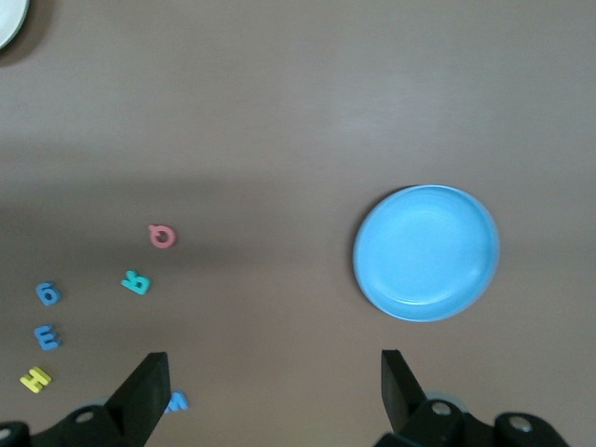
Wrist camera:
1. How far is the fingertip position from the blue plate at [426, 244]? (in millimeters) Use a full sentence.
Measured at the fingertips, my distance to the blue plate at [426, 244] is 398 mm.
